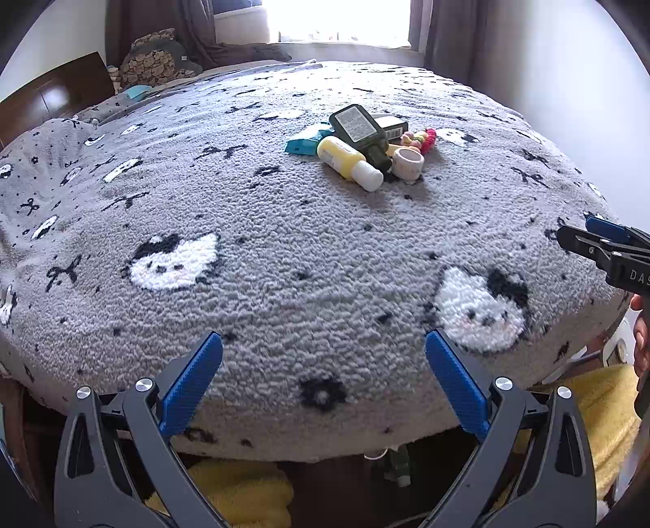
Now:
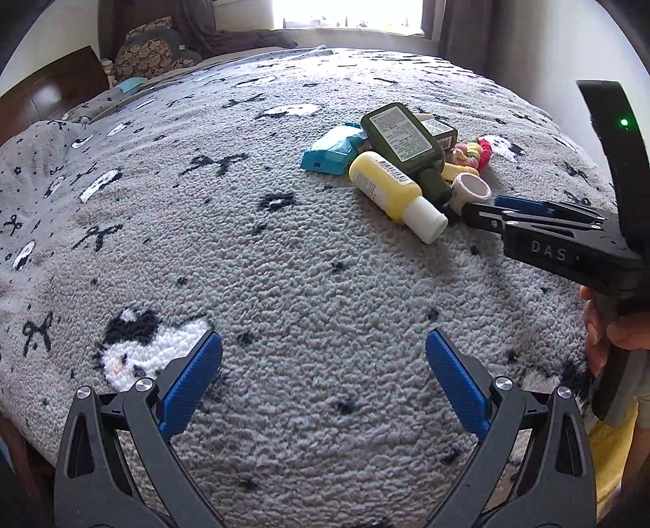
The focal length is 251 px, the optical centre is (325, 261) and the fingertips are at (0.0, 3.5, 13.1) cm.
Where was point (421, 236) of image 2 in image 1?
[363, 186]
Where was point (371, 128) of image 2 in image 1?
[335, 122]
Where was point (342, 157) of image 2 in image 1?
[314, 143]
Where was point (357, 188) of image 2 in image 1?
[323, 162]
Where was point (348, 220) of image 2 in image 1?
[314, 179]
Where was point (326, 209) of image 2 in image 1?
[300, 173]
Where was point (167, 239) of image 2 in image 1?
[187, 195]
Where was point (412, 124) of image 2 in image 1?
[364, 117]
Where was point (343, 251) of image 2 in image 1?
[309, 194]
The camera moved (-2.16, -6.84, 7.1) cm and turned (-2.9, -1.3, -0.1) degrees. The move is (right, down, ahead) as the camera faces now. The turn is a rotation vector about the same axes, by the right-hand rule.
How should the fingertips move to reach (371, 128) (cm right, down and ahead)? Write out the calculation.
Same point in image 1: (335, 122)
Lens distortion: too large to triangulate
Depth ≈ 19.7 cm
Right of the camera ≈ 4.1 cm
Down from the camera ≈ -11.7 cm
Offset = (right, down, depth) − fingertips = (4.1, -11.7, 19.7) − (0.0, 3.5, 13.1) = (4.1, -15.2, 6.6) cm
Between the fingers? no
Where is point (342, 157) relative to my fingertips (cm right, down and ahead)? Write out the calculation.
Same point in image 1: (314, 143)
Lens distortion: too large to triangulate
Depth ≈ 20.1 cm
Right of the camera ≈ 1.4 cm
Down from the camera ≈ -8.8 cm
Offset = (right, down, depth) − fingertips = (1.4, -8.8, 20.1) − (0.0, 3.5, 13.1) = (1.4, -12.3, 7.0) cm
Between the fingers? no
